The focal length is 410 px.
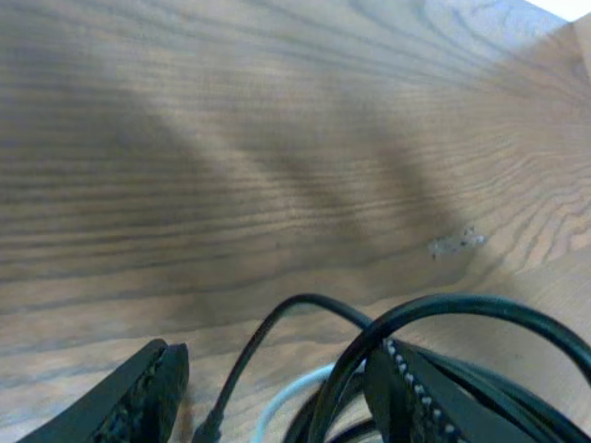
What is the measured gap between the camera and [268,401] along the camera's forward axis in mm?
214

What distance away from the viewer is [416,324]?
297 millimetres

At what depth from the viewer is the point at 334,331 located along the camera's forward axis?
250mm

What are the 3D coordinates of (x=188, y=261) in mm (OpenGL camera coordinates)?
(-55, -21, -204)

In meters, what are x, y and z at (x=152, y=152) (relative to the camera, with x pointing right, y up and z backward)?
(-0.074, 0.035, -0.204)

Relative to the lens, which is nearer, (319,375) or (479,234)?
(319,375)

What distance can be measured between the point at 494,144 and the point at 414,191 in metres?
0.160

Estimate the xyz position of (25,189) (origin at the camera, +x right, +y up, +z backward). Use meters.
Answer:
(-0.116, 0.014, -0.167)

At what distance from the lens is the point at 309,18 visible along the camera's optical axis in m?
0.299

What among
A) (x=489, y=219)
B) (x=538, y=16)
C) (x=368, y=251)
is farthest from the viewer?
(x=538, y=16)

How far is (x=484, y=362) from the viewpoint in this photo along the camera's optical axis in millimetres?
337

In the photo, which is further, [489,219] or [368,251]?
[489,219]

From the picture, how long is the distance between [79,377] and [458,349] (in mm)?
269

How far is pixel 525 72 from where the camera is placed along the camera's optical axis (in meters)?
0.524

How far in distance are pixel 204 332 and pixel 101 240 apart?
0.067 m

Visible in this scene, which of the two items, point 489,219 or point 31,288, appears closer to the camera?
point 31,288

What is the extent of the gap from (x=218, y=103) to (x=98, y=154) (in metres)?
0.077

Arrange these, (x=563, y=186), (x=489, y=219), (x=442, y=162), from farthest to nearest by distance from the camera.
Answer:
1. (x=563, y=186)
2. (x=489, y=219)
3. (x=442, y=162)

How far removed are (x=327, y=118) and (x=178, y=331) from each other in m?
0.176

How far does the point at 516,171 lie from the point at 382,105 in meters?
0.211

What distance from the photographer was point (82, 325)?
0.169 meters

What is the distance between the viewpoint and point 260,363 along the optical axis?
0.216 meters

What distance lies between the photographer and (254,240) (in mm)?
230
